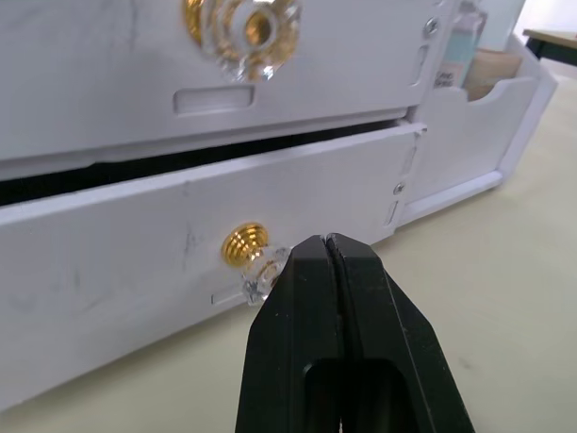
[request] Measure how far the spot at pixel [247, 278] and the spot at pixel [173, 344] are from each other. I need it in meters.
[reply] 0.031 m.
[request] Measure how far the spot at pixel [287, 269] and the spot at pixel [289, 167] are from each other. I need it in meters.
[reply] 0.033 m.
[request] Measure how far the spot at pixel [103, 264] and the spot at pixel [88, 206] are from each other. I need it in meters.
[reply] 0.016 m.
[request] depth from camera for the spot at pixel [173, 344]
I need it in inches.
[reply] 4.4 in.
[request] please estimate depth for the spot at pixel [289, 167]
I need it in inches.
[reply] 4.0 in.
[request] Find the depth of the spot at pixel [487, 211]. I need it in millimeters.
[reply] 211 mm.
